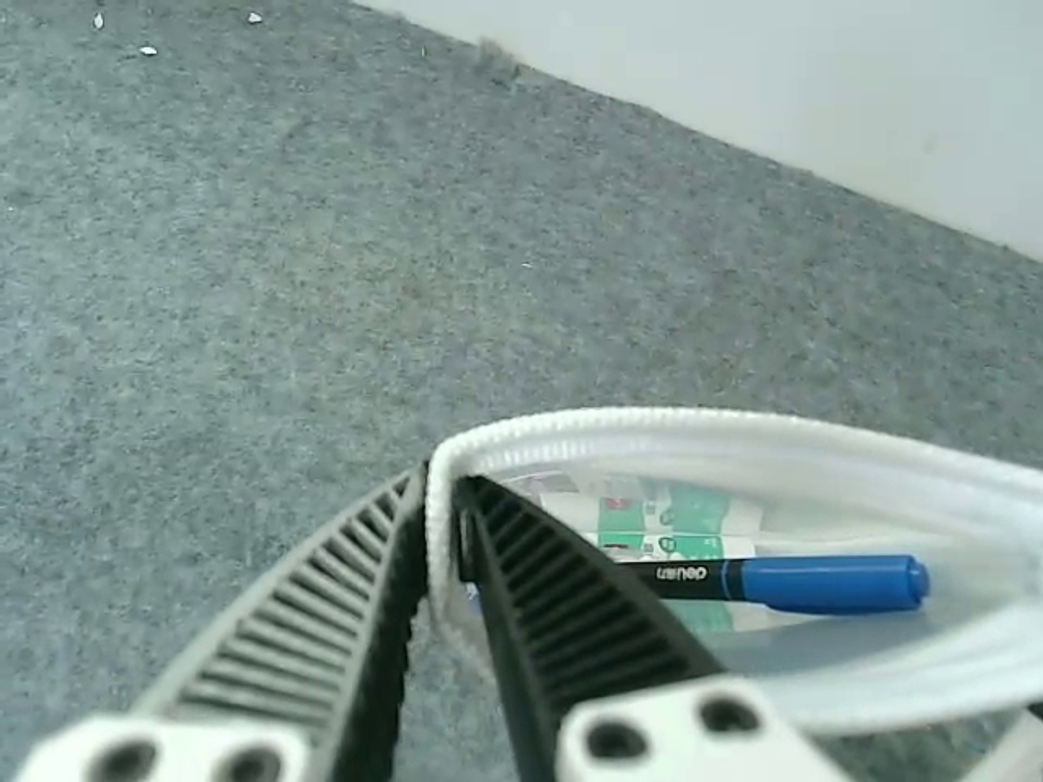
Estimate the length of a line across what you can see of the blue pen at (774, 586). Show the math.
Real size ≈ 1.1 cm
Endpoints: (774, 557), (774, 608)
Apparent size = 608 - 557 = 51 px
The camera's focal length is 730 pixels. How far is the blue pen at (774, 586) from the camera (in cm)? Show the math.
Depth = focal length × real size / apparent size = 730 × 1.1 / 51 = 15.7 cm
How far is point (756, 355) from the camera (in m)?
0.341
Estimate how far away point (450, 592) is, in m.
0.129
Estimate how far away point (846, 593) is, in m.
0.153
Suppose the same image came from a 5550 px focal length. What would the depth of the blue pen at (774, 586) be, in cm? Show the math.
Depth = focal length × real size / apparent size = 5550 × 1.1 / 51 = 119.7 cm
